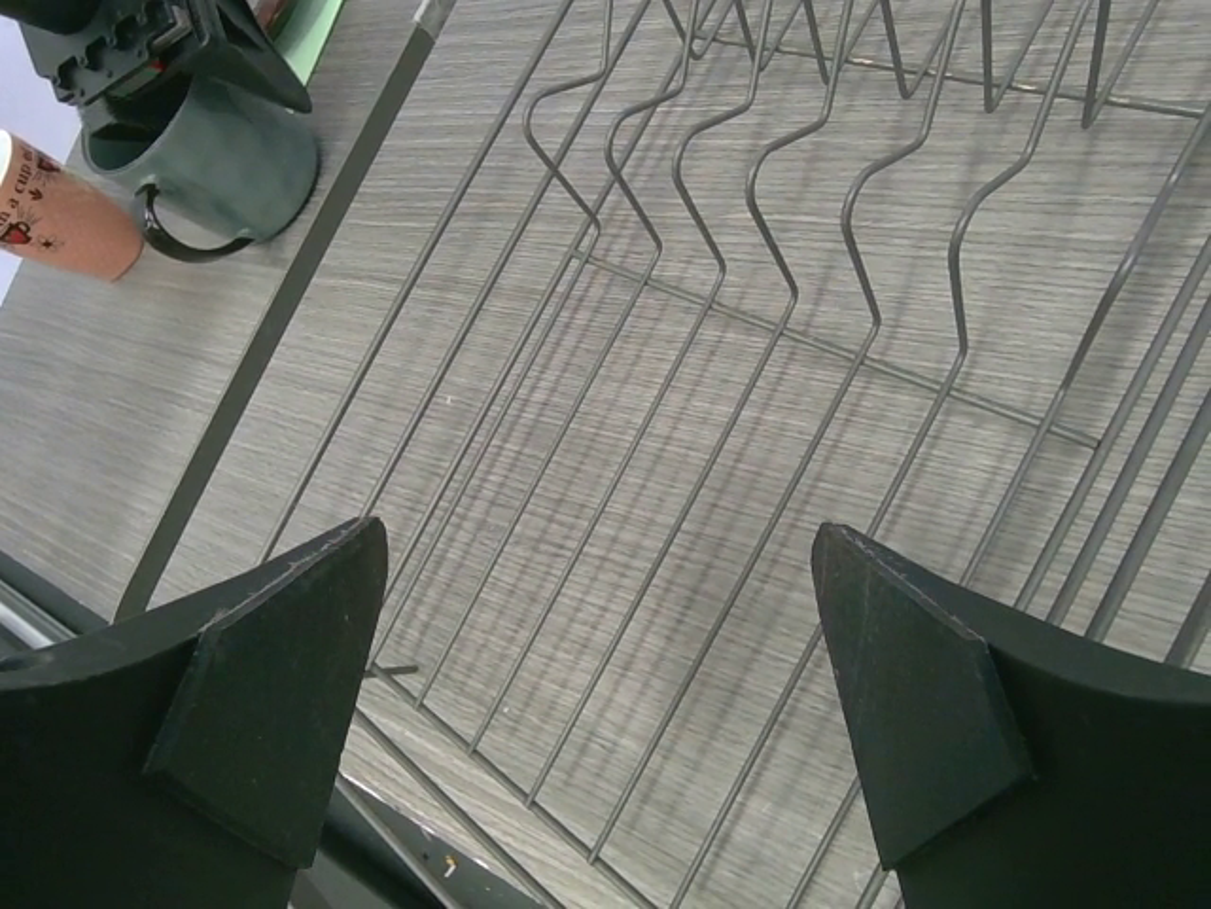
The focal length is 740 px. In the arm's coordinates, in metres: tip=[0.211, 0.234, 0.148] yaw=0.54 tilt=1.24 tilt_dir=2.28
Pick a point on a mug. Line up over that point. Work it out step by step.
Mug: at (233, 160)
Going straight down, the gripper lands at: (769, 612)
Gap right in the picture ≈ -0.253 m
Gap up in the picture ≈ 0.241 m
Picture right, in the arm's axes = (cos(yaw), sin(yaw)) = (cos(0.54), sin(0.54)) = (0.858, 0.514)
Picture up, in the arm's axes = (-sin(yaw), cos(yaw)) = (-0.514, 0.858)
Move = gap right · picture right + gap up · picture up = -0.253 · (0.858, 0.514) + 0.241 · (-0.514, 0.858) = (-0.341, 0.077) m
Target = tip + move = (0.211, 0.234) + (-0.341, 0.077) = (-0.130, 0.311) m
Length of the move = √((-0.341)² + 0.077²) = 0.350 m
Lined up before moving (within 0.02 m)? 0.350 ≥ 0.02, so no
